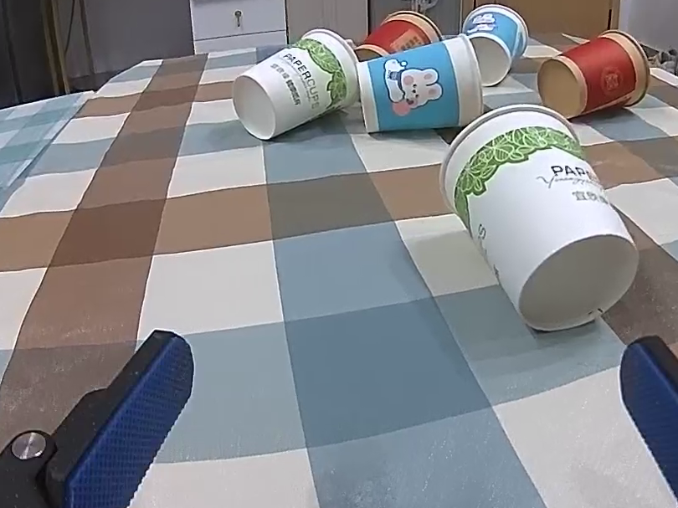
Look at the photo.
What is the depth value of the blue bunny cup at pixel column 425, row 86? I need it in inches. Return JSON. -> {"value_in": 14.2}
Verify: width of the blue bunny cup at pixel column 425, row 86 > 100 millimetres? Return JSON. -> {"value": false}
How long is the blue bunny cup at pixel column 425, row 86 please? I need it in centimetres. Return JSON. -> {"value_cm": 8.7}
